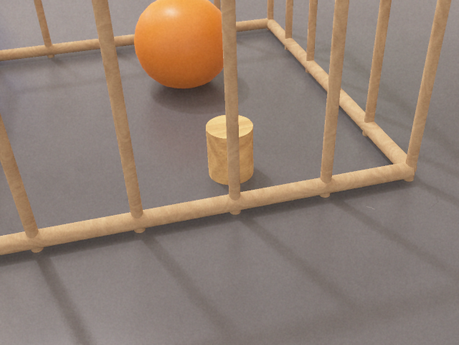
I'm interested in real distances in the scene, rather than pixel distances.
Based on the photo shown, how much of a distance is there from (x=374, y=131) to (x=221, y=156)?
0.332 feet

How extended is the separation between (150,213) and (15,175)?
0.07m

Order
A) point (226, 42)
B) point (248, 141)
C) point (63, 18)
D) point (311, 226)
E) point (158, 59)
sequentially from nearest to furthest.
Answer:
point (226, 42) → point (311, 226) → point (248, 141) → point (158, 59) → point (63, 18)

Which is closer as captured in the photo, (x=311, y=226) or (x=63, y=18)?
(x=311, y=226)

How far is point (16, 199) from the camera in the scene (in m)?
0.24

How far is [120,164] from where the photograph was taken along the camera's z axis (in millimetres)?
319

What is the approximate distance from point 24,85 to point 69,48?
0.06 m

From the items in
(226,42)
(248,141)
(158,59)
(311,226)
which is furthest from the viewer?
(158,59)

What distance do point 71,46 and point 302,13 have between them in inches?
9.22

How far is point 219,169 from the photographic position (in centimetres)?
29.4

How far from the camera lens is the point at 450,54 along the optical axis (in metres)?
0.44

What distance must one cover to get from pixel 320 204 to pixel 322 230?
21 mm

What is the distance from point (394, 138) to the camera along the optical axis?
333mm

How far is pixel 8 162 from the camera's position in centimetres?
22.7

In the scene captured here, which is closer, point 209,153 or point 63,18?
point 209,153

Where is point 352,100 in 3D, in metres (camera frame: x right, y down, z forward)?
(0.084, -0.049, 0.354)

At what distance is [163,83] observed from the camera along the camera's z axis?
383 mm

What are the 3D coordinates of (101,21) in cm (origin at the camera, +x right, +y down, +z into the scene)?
(-5.0, -5.9, 20.3)

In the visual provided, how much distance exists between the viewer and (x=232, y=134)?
24.8 cm

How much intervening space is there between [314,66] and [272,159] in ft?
0.39

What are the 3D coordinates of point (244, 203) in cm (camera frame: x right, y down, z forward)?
(0.8, 1.6, 27.2)

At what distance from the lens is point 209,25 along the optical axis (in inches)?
14.29

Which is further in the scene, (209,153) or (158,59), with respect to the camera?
(158,59)
